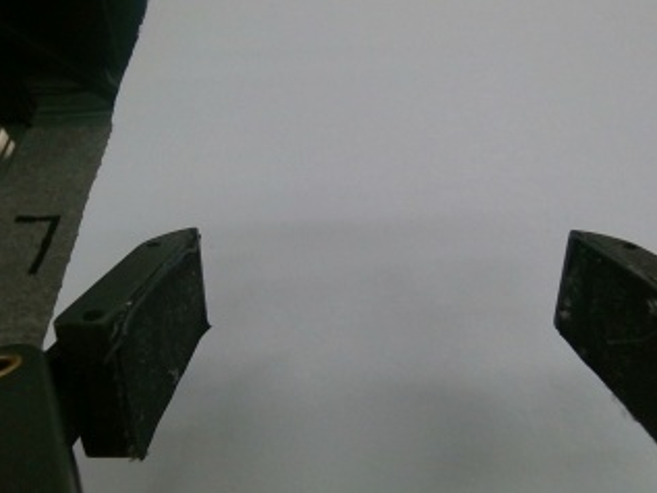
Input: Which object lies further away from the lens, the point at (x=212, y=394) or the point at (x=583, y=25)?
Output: the point at (x=583, y=25)
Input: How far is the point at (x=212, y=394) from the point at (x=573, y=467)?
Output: 114 millimeters
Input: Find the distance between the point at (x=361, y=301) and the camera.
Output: 169 millimeters
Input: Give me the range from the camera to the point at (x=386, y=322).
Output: 163 millimeters
